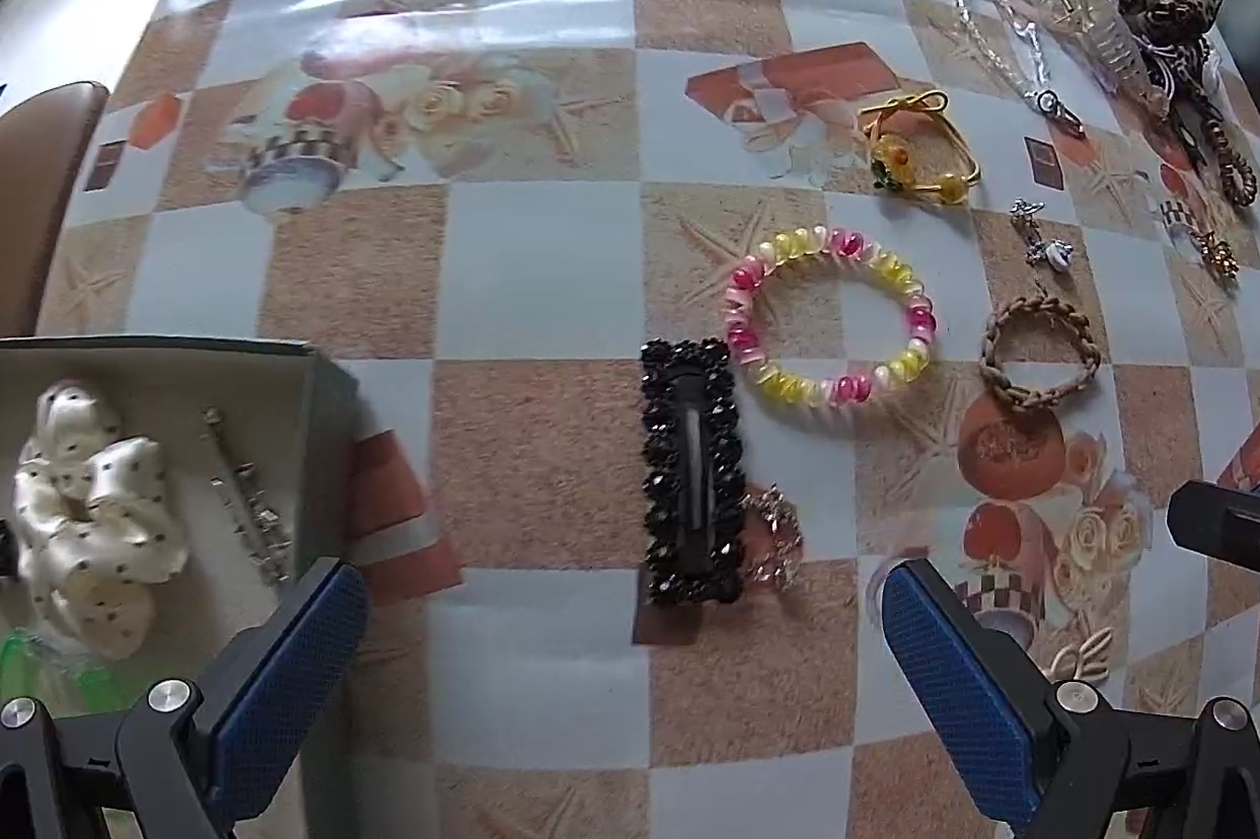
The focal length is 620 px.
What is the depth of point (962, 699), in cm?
7.3
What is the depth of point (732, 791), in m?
0.160
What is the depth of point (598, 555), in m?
0.176
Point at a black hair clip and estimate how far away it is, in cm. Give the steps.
Position in the image: (692, 443)
Opposite edges: (690, 341), (698, 601)
Span in the image = √((698 − 690)² + (601 − 341)²) = 260 px
Real span ≈ 7.7 cm
Distance from the camera = focal length × real span ÷ span in the image = 620 × 7.7 ÷ 260 = 18.4 cm
